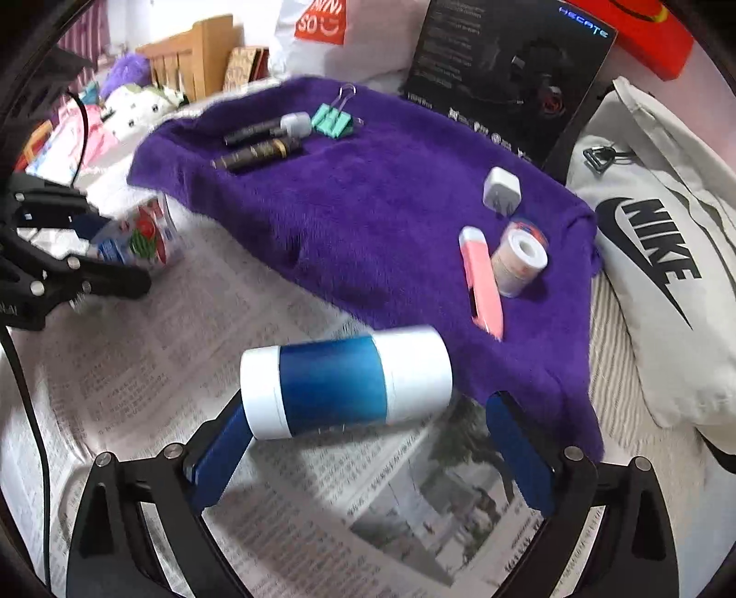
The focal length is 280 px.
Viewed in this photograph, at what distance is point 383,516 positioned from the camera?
0.10m

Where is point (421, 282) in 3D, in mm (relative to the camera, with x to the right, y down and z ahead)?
(26, -17, 153)

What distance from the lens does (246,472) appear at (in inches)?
3.76

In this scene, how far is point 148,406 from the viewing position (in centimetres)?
9.7

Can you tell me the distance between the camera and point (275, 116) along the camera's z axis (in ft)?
0.74

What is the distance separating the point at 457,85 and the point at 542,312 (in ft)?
0.95

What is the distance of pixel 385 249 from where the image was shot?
0.527ft

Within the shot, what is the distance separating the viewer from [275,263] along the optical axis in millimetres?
140

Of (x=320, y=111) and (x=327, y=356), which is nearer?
(x=327, y=356)

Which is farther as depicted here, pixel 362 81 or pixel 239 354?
pixel 362 81

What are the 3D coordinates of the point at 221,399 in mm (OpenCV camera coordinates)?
(-68, 39, 109)

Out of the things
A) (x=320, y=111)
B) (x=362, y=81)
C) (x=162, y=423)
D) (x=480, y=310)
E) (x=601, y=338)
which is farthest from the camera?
(x=362, y=81)

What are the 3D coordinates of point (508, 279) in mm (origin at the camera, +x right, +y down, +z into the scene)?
(78, -19, 151)

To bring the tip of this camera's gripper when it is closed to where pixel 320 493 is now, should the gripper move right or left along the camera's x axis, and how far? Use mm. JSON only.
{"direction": "left", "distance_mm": 23}

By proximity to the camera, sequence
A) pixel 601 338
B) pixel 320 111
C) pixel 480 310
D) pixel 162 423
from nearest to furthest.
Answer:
pixel 162 423, pixel 480 310, pixel 601 338, pixel 320 111

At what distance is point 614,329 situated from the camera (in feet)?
0.59

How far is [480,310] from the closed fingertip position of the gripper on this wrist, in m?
0.07

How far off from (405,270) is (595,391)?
0.16 m

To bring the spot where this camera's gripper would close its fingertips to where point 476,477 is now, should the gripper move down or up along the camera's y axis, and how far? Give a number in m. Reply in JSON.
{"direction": "down", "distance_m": 0.041}

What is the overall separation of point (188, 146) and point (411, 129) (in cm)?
20.7

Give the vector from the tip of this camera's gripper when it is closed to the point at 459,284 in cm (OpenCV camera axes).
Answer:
(4.8, -5.3, 2.9)

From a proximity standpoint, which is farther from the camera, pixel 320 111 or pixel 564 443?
pixel 320 111

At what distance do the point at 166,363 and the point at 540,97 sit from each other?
39.2 cm

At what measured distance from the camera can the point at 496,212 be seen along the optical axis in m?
0.20

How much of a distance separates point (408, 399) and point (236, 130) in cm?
26.8

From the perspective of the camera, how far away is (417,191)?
7.70 inches

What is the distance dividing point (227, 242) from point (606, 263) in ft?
1.03
